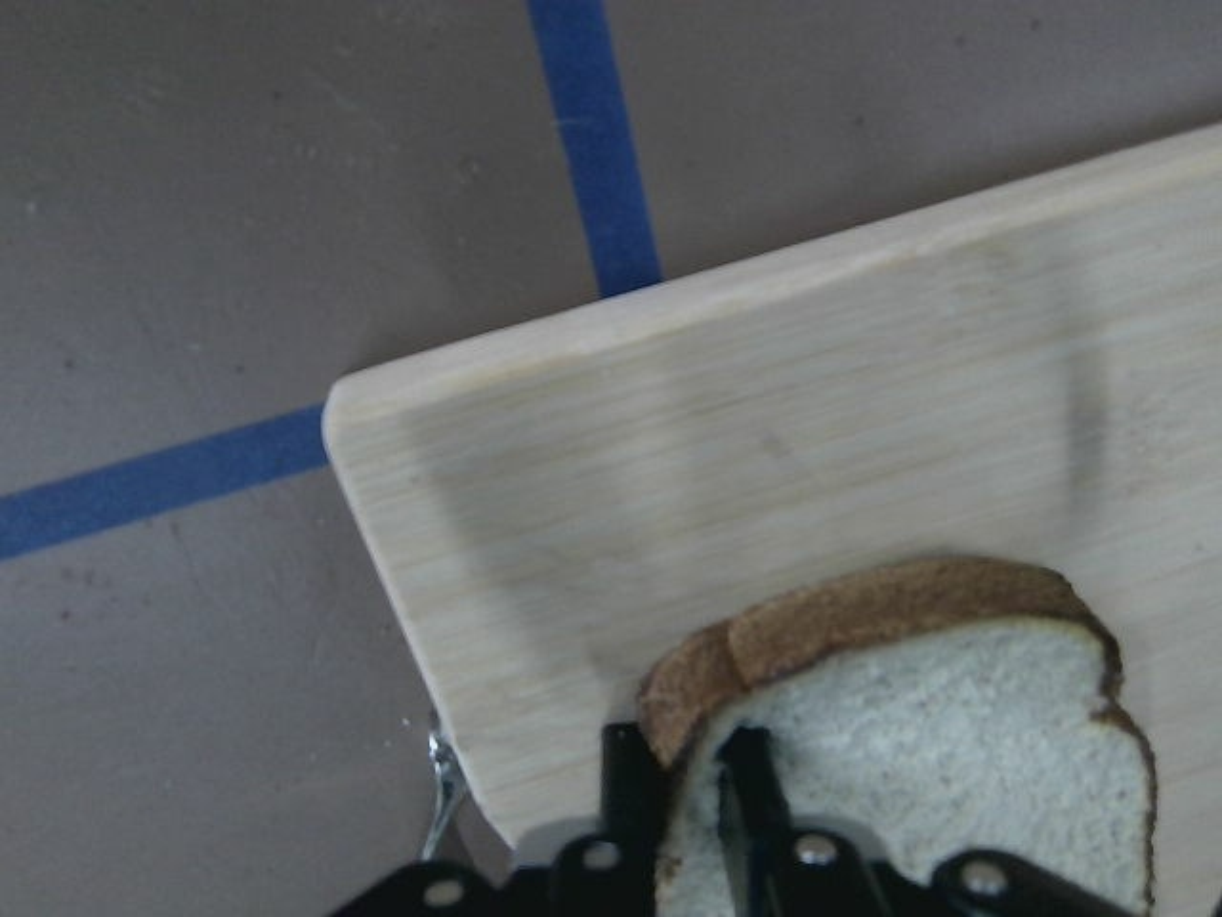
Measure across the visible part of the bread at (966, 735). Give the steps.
Physical size ≈ 8.7 cm
Edges: (650, 740), (1139, 733)
Apparent size = sqrt((1139 - 650)^2 + (740 - 733)^2) = 489 px
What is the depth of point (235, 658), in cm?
15.1
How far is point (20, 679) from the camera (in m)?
0.145
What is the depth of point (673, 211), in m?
0.132
